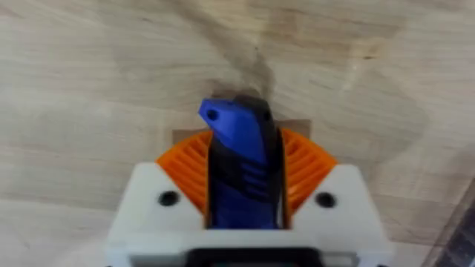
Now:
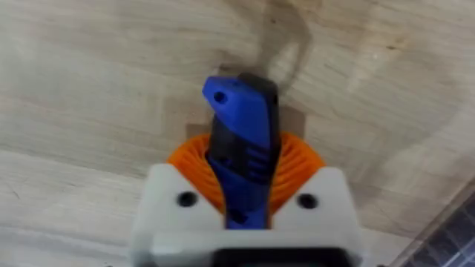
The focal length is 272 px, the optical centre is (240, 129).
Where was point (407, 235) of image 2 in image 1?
[424, 242]
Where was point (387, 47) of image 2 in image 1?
[364, 57]
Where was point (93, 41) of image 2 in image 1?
[94, 85]
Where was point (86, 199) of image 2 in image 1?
[95, 241]
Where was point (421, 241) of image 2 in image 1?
[441, 247]
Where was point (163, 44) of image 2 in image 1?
[158, 81]
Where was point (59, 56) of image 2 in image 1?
[65, 103]
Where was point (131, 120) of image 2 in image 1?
[135, 155]
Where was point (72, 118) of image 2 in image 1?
[78, 160]
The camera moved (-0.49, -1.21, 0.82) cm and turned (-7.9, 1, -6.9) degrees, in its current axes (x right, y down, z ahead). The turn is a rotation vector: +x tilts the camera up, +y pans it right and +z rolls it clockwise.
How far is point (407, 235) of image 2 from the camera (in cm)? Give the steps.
Same point in image 1: (424, 242)
Lens distortion: small
Corrected for the turn = (424, 242) rotated by (7.9, -1, 6.9) degrees = (396, 219)
Disparity in y = 219 - 235 = -16 px
Pixels from centre = 219 - 129 = 90 px
Depth = (focal length * move down - pixels from centre * move ahead) / disparity = (272 * (-1.21) - 90 * 0.82) / (-16) = (-329.12 - 73.8) / (-16) = -402.92 / (-16) = 25.2 cm
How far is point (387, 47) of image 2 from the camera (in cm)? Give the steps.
Same point in image 1: (364, 57)
Lens distortion: small
Corrected for the turn = (364, 57) rotated by (7.9, -1, 6.9) degrees = (374, 32)
Disparity in y = 32 - 47 = -15 px
Pixels from centre = 32 - 129 = -97 px
Depth = (focal length * move down - pixels from centre * move ahead) / disparity = (272 * (-1.21) - (-97) * 0.82) / (-15) = (-329.12 - (-79.54)) / (-15) = -249.58 / (-15) = 16.6 cm
